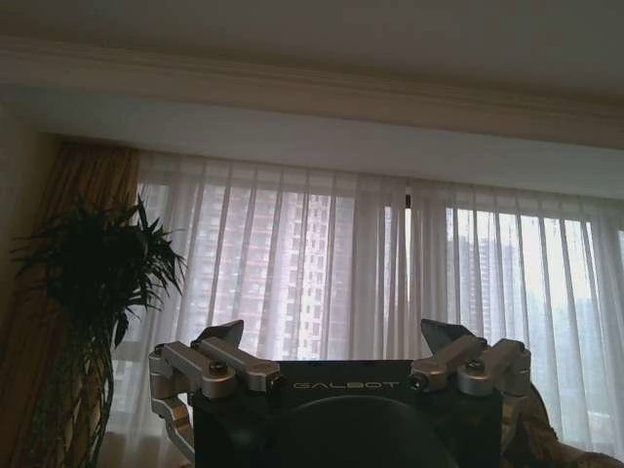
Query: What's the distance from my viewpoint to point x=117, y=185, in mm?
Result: 2580
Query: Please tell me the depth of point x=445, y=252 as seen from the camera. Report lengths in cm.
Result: 285.6
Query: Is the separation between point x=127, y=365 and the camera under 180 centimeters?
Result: no
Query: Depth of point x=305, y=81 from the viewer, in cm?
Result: 199.5
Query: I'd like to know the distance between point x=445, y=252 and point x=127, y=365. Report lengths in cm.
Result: 232.9
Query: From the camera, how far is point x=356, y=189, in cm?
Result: 288.8
